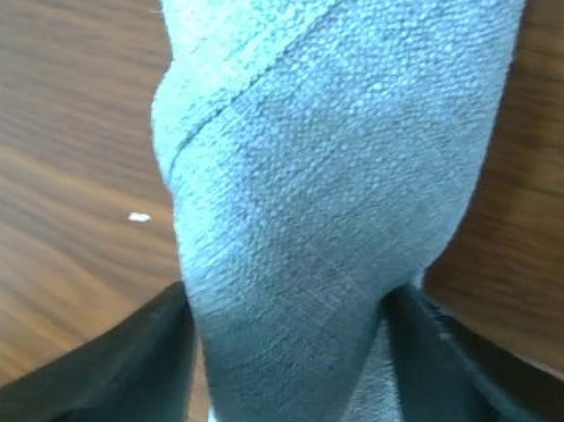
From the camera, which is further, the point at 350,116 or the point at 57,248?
the point at 57,248

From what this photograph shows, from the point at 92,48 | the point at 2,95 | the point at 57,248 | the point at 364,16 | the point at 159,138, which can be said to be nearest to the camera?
the point at 364,16

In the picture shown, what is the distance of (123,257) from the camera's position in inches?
8.22

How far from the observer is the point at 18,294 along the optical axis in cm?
26.5

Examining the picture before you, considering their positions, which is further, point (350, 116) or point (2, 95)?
point (2, 95)

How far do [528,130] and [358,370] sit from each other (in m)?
0.060

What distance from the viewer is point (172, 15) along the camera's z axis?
10.3 cm

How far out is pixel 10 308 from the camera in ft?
0.910

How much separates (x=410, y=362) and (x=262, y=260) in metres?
0.036

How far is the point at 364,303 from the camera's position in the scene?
0.124 metres

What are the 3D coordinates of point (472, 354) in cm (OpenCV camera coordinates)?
(3.0, 2.2, 9.6)

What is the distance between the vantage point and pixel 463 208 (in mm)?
120

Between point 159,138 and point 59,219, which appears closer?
point 159,138

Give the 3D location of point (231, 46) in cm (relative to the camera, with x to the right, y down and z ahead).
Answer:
(-0.8, -2.5, 9.8)

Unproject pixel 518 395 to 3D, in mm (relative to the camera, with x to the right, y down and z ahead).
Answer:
(30, 24, 79)

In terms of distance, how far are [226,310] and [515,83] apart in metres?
0.068

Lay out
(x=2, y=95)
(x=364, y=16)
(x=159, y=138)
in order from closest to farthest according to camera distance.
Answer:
1. (x=364, y=16)
2. (x=159, y=138)
3. (x=2, y=95)

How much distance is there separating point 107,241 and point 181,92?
4.58 inches

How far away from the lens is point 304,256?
0.114m

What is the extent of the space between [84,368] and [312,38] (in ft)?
0.195

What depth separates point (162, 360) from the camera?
11.3cm

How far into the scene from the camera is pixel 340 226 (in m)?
0.112

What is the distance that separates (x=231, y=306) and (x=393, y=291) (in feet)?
0.115
